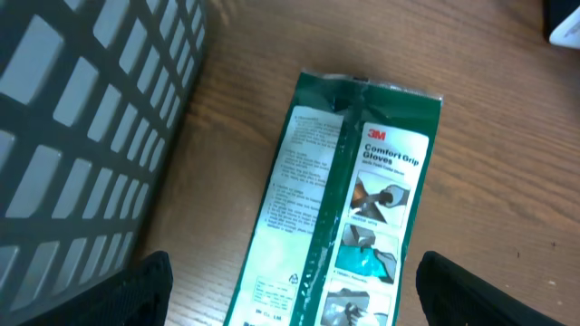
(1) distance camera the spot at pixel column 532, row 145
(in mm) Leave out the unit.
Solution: 302
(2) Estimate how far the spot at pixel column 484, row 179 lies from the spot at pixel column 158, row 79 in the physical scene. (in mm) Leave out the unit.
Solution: 303
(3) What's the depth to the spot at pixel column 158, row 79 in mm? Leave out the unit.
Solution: 181
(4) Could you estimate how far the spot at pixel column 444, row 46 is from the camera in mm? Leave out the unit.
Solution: 322
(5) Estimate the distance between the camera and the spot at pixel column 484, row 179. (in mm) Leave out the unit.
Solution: 291
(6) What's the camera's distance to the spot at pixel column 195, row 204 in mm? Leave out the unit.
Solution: 268
